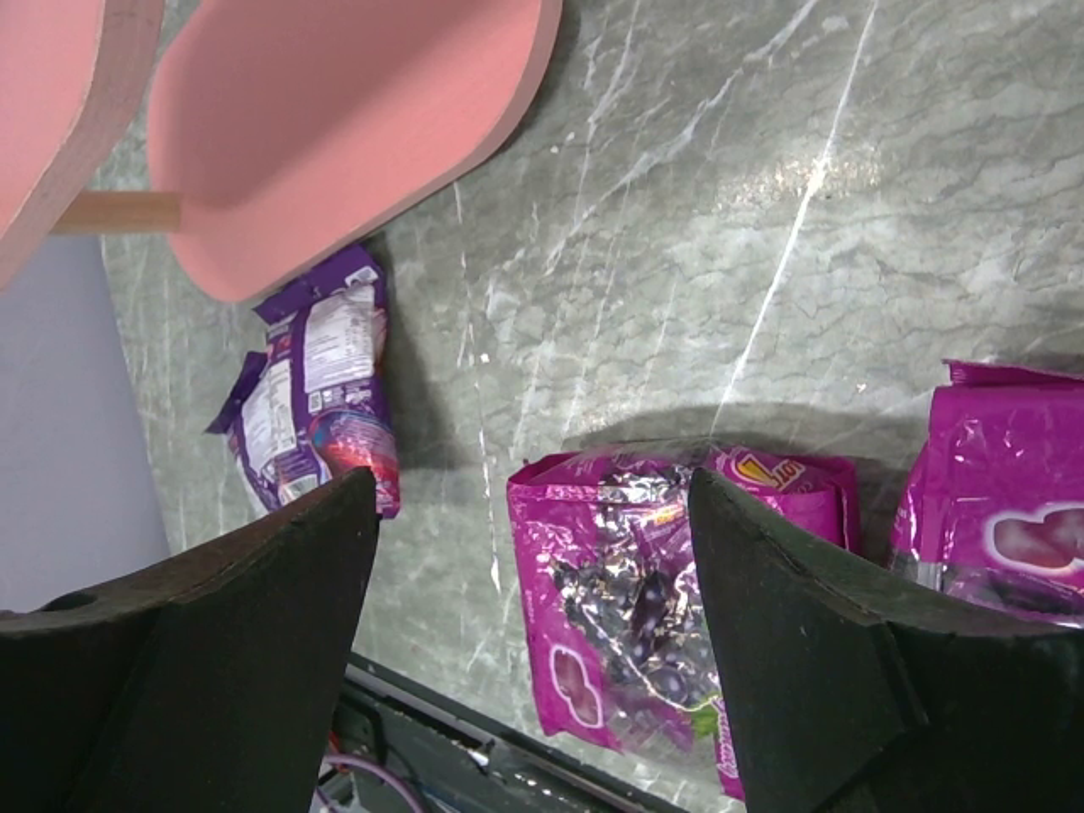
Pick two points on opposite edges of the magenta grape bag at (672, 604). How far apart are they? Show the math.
Real span ≈ 13.3 cm
Edge pixels: (655, 757), (691, 444)
Apparent span = √((691 − 655)² + (757 − 444)²) = 315 px
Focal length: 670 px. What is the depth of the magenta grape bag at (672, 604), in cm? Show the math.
Distance = focal length × real span / apparent span = 670 × 13.3 / 315 = 28.3 cm
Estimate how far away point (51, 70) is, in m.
0.192
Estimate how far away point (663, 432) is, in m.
0.326
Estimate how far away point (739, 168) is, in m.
0.275
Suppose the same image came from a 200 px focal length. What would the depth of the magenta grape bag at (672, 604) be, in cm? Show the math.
Distance = focal length × real span / apparent span = 200 × 13.3 / 315 = 8.4 cm
